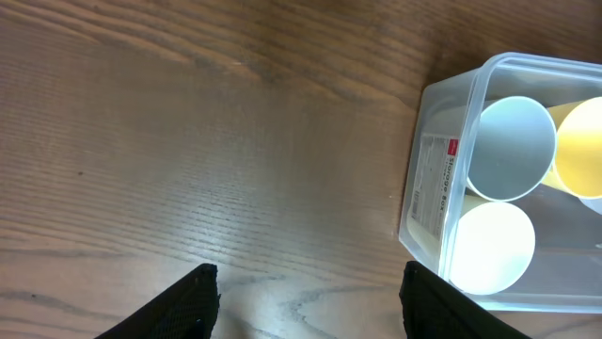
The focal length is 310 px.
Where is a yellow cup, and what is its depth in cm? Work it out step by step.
Pixel: (574, 177)
Edge pixels: (572, 103), (572, 194)
Size in the image = 194 - 103 = 91 px
Real size ≈ 7.0 cm
Depth = focal length × real size / size in the image = 310 × 7.0 / 91 = 23.8 cm
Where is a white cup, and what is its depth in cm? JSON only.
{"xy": [517, 139], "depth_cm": 24.2}
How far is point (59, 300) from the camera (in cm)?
28.0
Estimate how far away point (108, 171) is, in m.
0.268
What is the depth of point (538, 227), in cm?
34.1
